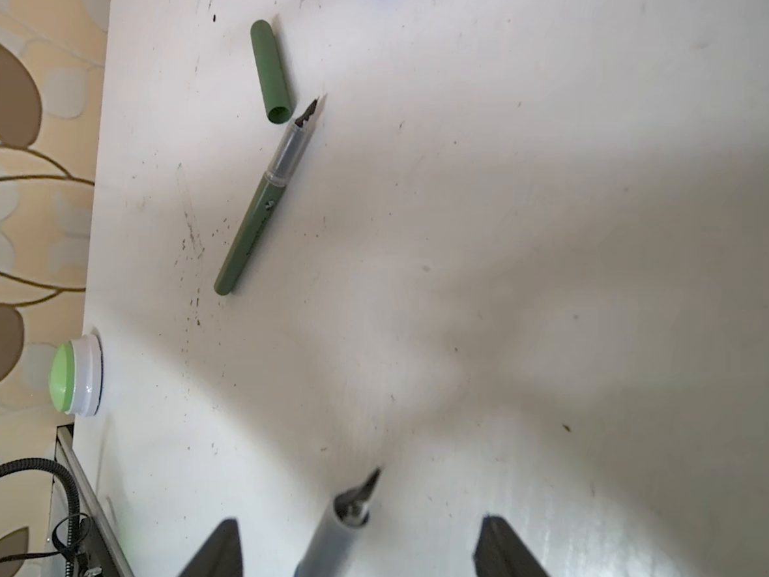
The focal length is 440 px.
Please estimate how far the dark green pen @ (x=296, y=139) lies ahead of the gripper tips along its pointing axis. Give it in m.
0.159

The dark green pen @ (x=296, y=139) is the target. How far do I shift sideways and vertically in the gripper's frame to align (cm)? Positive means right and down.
-2.9, -5.5

